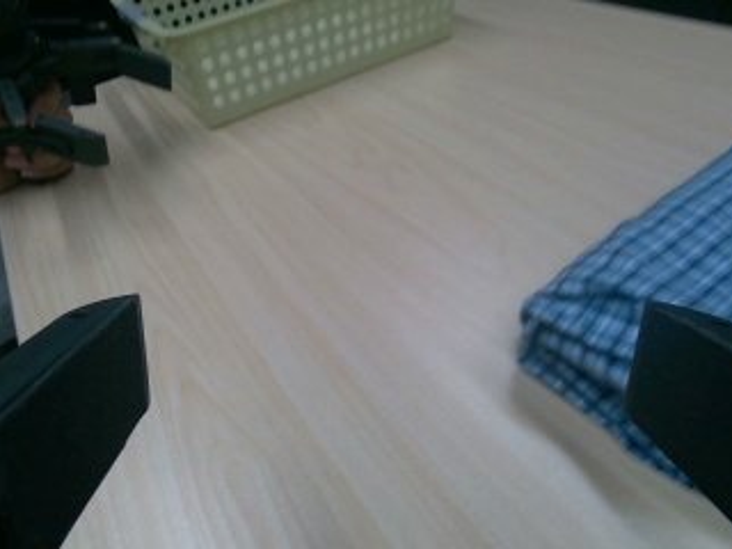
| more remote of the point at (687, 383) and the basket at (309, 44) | basket at (309, 44) |
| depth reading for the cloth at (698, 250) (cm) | 20.9 |
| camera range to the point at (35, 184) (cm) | 38.9 |
